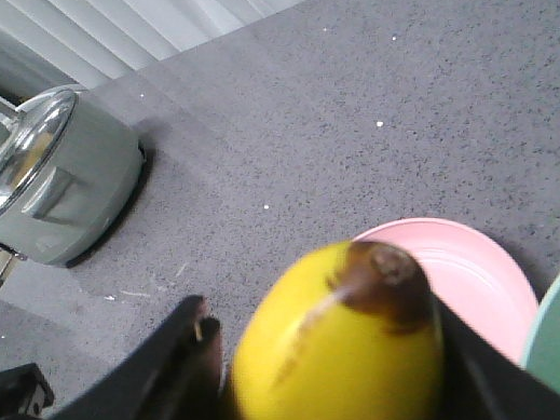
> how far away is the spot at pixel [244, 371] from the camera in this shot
Somewhere near 8.4 centimetres.
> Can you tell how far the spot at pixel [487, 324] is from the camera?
About 32.3 centimetres from the camera.
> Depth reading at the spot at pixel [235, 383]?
About 8.0 centimetres from the camera.
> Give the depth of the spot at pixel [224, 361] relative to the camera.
Approximately 8.6 centimetres.
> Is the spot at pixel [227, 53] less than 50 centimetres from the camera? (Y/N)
N
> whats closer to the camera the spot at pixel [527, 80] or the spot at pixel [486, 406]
the spot at pixel [486, 406]
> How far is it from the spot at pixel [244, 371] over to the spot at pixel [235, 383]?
About 0.5 centimetres.
